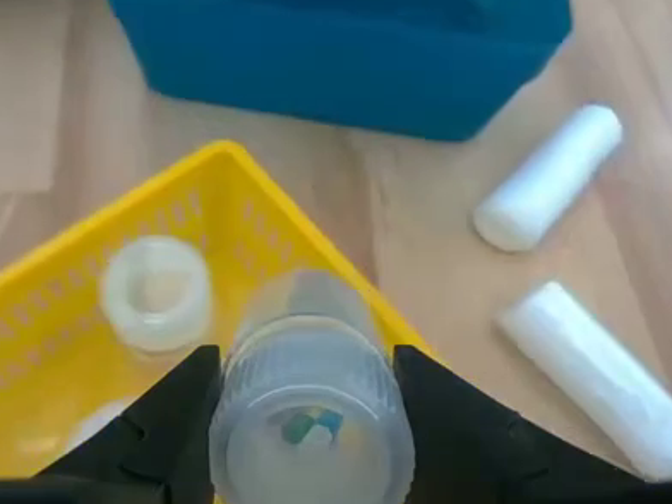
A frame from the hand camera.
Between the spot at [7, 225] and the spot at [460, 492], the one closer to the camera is the spot at [460, 492].
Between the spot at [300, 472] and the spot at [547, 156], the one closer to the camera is the spot at [300, 472].
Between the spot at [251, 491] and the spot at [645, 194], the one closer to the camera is the spot at [251, 491].
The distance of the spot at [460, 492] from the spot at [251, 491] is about 0.030 m.
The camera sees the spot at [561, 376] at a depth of 0.219 m.
